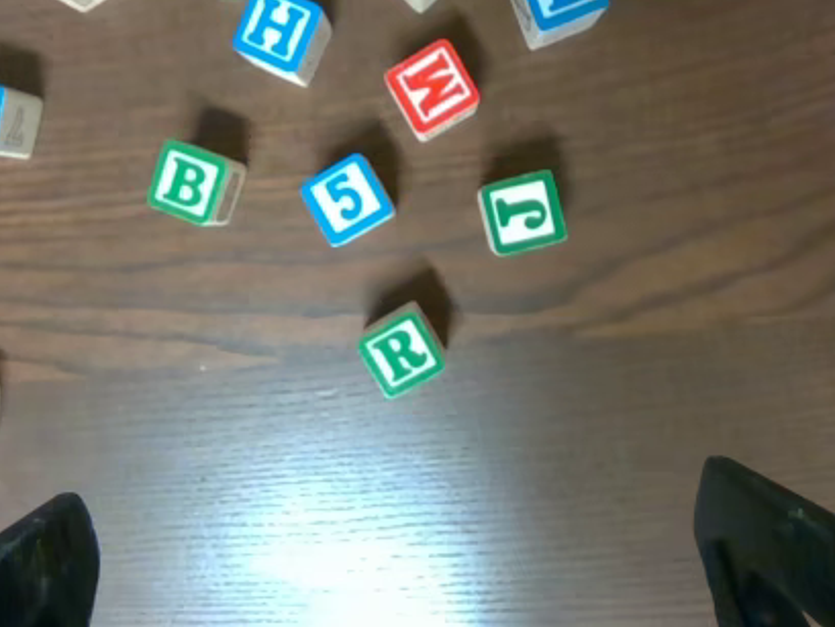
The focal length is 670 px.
Turn this picture upside down. Is the green-lettered cube at column 201, row 176 then on the left or right of the green block at column 401, row 346? right
Looking at the front of a transparency of this image, is the green-lettered cube at column 201, row 176 on the right or left of the blue block at column 346, row 197? left
